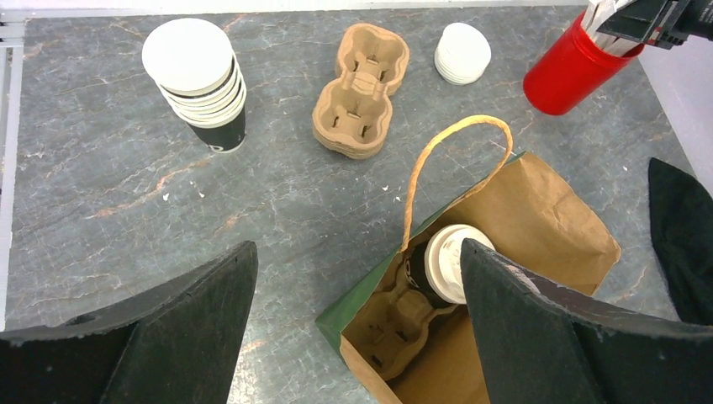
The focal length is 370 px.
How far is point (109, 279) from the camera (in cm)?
46.1
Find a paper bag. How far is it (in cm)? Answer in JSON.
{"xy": [543, 227], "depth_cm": 33.4}
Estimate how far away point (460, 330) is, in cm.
40.6
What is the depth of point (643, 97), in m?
0.72
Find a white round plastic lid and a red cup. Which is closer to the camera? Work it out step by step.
White round plastic lid: at (187, 52), depth ≈ 37.4 cm
Red cup: at (575, 66), depth ≈ 56.5 cm
Depths: 37.4 < 56.5
Closer: white round plastic lid
